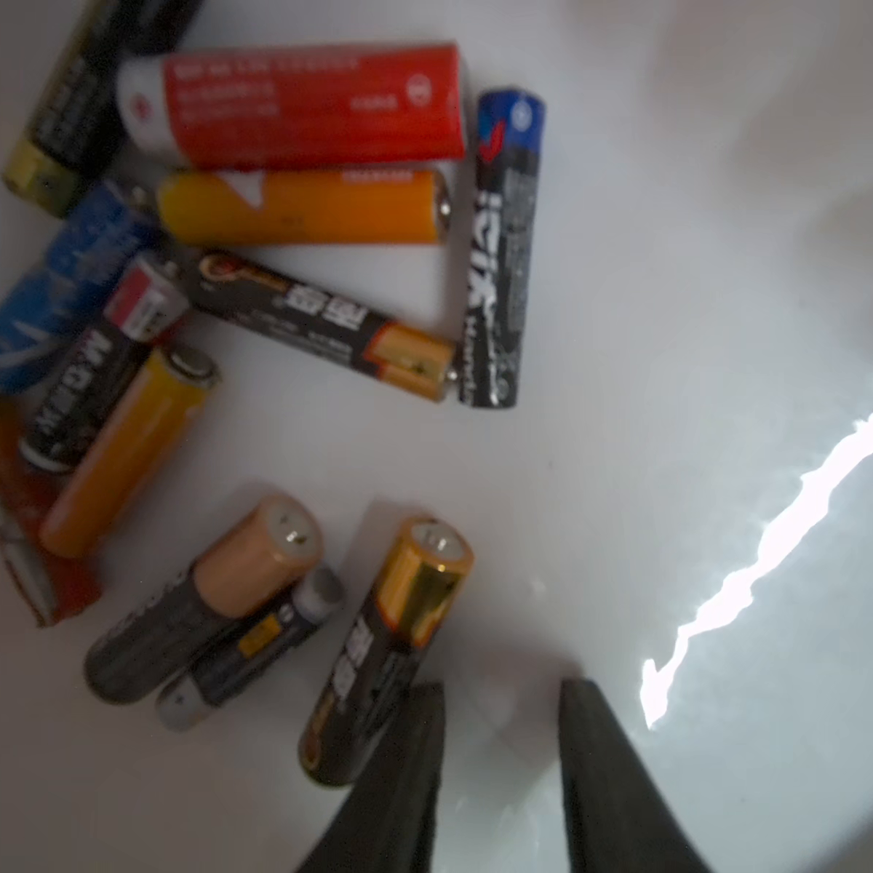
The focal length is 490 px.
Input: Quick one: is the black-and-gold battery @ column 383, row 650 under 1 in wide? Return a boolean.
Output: True
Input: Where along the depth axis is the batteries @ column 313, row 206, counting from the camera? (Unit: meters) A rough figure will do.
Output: Approximately 0.08 m.
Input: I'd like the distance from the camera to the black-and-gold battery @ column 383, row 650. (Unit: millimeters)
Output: Estimated at 83 mm.
